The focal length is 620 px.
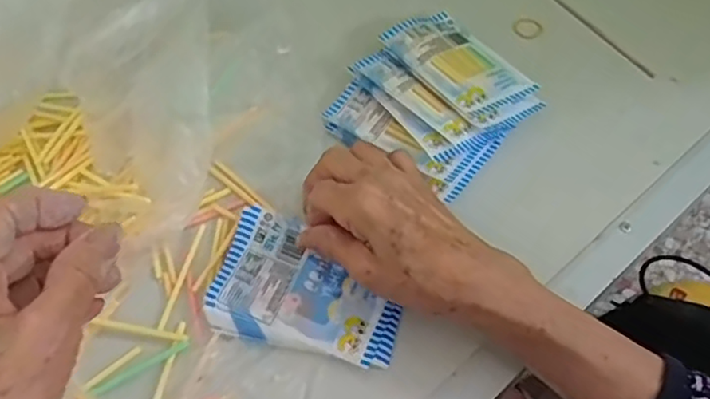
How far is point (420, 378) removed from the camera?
348 millimetres

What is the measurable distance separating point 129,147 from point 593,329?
0.294 metres

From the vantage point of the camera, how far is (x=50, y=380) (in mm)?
225

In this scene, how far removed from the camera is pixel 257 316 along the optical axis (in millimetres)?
364

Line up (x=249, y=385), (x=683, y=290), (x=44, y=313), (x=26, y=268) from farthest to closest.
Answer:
(x=683, y=290)
(x=249, y=385)
(x=26, y=268)
(x=44, y=313)

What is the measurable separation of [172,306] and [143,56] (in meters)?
0.158

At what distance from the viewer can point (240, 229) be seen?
38.7 cm

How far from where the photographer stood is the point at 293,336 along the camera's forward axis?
1.174 ft

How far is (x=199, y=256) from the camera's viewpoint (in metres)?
0.387

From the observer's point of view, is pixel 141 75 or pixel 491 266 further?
pixel 141 75

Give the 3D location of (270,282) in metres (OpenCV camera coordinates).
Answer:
(-0.051, 0.050, 0.373)

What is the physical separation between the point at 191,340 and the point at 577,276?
23.5cm

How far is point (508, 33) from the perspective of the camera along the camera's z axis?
0.491 m

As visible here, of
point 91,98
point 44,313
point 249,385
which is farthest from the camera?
point 91,98

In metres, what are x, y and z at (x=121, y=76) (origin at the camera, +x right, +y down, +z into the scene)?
(-0.148, -0.078, 0.394)

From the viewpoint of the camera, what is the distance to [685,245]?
3.118 feet

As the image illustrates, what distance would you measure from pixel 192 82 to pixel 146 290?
0.438 feet

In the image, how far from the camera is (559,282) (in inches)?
15.15

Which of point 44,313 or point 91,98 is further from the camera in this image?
point 91,98

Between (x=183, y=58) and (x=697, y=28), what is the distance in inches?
16.64

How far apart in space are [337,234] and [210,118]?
4.53 inches

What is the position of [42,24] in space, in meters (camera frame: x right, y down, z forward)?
(-0.192, -0.108, 0.383)

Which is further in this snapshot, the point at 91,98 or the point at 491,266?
the point at 91,98
